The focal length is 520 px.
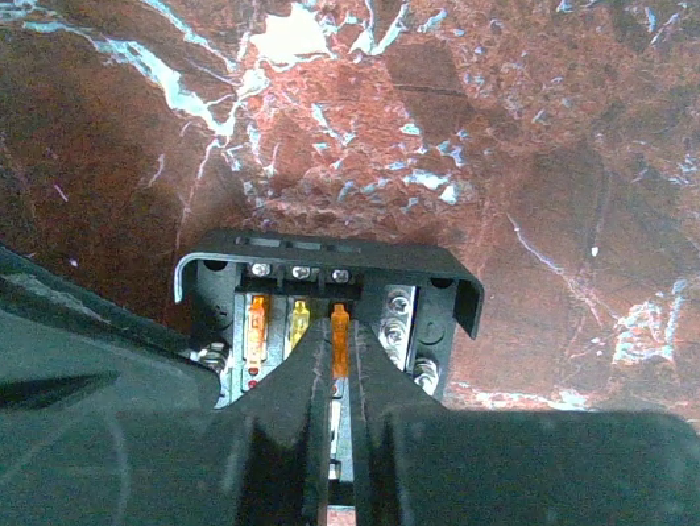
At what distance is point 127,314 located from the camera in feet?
0.51

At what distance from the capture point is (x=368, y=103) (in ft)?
0.53

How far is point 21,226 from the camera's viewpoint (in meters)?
0.17

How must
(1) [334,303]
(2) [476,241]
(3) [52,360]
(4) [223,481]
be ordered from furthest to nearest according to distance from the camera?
(2) [476,241] > (1) [334,303] > (3) [52,360] > (4) [223,481]

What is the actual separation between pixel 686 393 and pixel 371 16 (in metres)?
0.18

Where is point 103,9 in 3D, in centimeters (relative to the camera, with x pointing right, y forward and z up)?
(-7.2, 14.9, 7.4)

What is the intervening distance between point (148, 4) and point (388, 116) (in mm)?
78

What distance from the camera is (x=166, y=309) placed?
0.584 feet

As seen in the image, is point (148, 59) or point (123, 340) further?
point (148, 59)

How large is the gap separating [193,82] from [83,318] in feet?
0.25

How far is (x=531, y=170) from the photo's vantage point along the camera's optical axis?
17.1 cm

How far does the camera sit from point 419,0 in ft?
0.51

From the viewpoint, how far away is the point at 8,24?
149 mm

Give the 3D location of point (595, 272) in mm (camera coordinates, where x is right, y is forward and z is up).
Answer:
(87, 184, -3)

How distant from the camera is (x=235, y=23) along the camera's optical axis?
0.15 meters

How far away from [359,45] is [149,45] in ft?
0.20

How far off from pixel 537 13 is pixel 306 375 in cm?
13.1

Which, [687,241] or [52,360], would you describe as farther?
[687,241]

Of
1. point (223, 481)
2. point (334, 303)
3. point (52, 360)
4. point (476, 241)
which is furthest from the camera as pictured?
point (476, 241)

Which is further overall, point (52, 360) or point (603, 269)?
point (603, 269)

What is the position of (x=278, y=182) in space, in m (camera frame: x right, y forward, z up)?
(-0.023, 0.167, 0.026)

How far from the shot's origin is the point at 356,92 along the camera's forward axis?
0.16m

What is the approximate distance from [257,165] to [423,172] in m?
0.05
